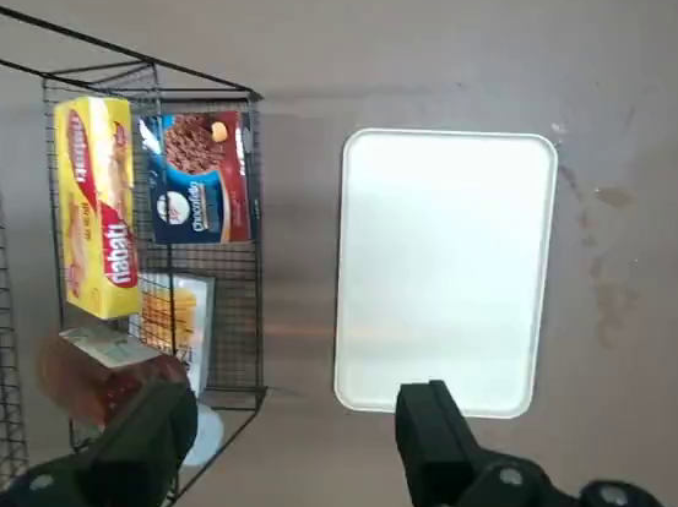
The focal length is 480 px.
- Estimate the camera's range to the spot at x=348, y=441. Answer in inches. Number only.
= 26.6
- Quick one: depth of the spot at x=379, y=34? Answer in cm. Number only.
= 57.7
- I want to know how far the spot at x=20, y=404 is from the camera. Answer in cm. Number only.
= 68.3
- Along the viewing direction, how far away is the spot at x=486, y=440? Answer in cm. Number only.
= 67.2
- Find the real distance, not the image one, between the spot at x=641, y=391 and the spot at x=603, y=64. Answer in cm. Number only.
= 43.3
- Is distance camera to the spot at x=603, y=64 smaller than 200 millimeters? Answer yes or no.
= No
